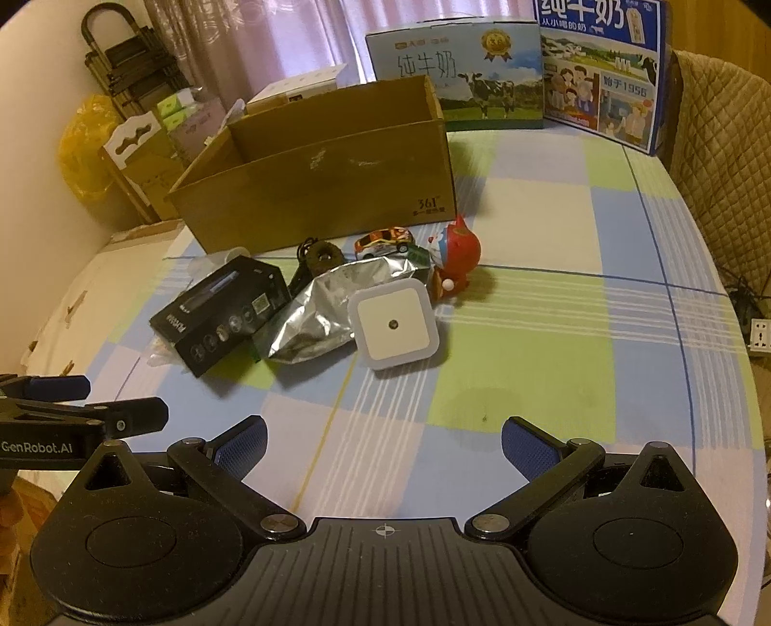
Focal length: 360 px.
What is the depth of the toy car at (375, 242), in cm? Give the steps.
True size ≈ 6.5 cm
Edges: (354, 246), (413, 237)
Apparent size = √((413 − 354)² + (246 − 237)²) = 60 px
Distance = focal length × true size ÷ apparent size = 360 × 6.5 ÷ 60 = 39.0 cm
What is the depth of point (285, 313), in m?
0.308
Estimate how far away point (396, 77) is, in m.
0.473
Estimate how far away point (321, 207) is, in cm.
38.5
